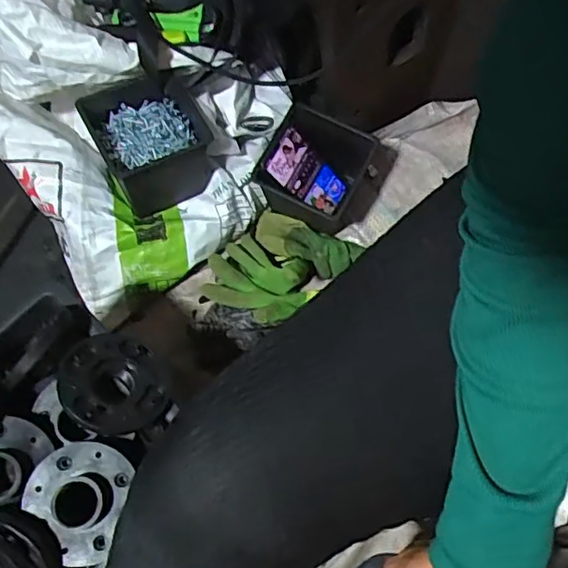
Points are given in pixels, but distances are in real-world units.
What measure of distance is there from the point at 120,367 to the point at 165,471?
22.3cm

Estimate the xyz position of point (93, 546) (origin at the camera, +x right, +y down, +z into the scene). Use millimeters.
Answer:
(-157, 216, 483)

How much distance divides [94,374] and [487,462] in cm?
34.7

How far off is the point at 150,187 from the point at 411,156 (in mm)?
403

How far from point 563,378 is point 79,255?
2.064 ft

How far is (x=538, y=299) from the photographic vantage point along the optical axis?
31.2cm

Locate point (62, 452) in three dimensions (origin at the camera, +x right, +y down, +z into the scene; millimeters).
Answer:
(-190, 144, 505)

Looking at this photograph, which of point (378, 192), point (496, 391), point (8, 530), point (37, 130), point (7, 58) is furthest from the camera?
point (378, 192)

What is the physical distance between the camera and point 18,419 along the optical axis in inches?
20.42

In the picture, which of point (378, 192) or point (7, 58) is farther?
point (378, 192)

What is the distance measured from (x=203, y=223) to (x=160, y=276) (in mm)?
93

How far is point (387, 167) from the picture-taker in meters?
0.88

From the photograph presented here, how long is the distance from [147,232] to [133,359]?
26.1 cm

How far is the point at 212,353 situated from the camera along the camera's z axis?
0.78 metres

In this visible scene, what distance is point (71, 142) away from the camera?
803 millimetres

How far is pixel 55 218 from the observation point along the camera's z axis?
785 millimetres

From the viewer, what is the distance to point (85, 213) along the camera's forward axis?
0.77 meters

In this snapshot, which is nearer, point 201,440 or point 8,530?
point 201,440

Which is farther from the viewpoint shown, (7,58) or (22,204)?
(22,204)

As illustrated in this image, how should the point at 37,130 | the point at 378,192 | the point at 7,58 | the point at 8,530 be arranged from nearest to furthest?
1. the point at 8,530
2. the point at 7,58
3. the point at 37,130
4. the point at 378,192

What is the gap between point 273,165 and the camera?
757mm

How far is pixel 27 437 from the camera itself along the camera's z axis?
51.8cm

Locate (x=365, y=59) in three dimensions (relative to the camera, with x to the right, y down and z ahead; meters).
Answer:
(0.111, -0.308, 0.806)
